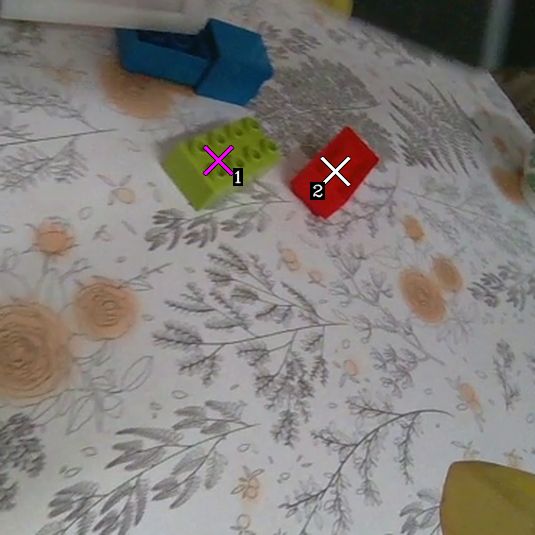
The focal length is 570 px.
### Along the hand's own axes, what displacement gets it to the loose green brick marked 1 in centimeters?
Right: 1.4 centimeters, up: 0.4 centimeters, forward: 22.3 centimeters.

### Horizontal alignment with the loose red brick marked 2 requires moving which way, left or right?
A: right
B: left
A

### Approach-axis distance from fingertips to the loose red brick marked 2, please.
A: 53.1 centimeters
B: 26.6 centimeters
B

